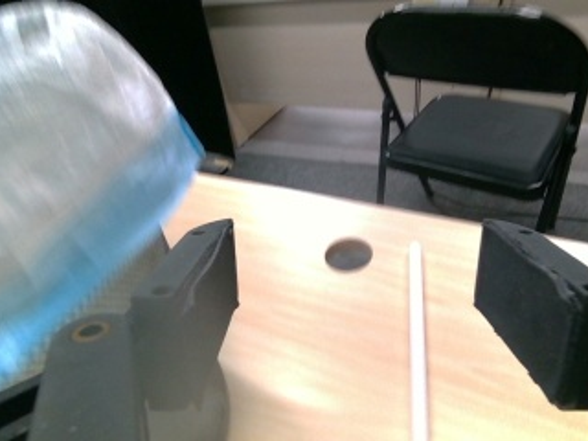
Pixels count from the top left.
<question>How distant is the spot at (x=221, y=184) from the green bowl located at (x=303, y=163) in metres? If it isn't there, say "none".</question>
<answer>none</answer>
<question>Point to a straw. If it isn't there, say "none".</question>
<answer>(x=414, y=339)</answer>
